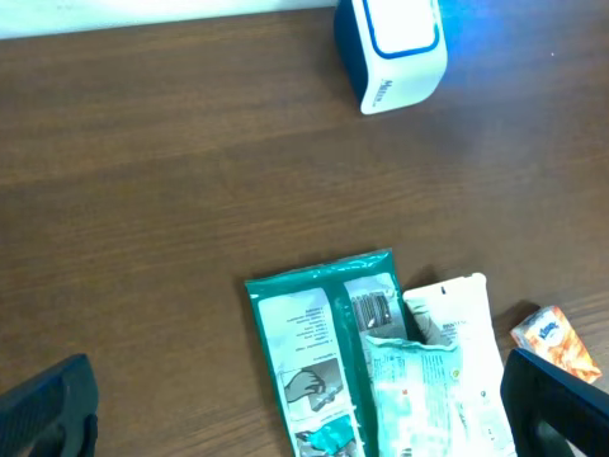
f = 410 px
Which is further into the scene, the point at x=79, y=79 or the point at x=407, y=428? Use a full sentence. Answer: Looking at the point at x=79, y=79 and the point at x=407, y=428, the one further back is the point at x=79, y=79.
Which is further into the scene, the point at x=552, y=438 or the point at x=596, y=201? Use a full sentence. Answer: Looking at the point at x=552, y=438 and the point at x=596, y=201, the one further back is the point at x=596, y=201.
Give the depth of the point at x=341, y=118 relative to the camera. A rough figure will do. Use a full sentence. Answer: By my estimate, the point at x=341, y=118 is 0.44 m from the camera.
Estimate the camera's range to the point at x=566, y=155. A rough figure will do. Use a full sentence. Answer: The point at x=566, y=155 sits 0.48 m from the camera.
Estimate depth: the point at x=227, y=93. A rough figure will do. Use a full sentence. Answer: The point at x=227, y=93 sits 0.42 m from the camera.
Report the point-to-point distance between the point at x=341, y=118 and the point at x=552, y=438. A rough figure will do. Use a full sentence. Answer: Between the point at x=341, y=118 and the point at x=552, y=438, the distance is 0.39 m.
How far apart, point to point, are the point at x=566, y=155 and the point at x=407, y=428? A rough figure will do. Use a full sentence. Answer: Going straight from the point at x=566, y=155 to the point at x=407, y=428 covers 0.37 m.
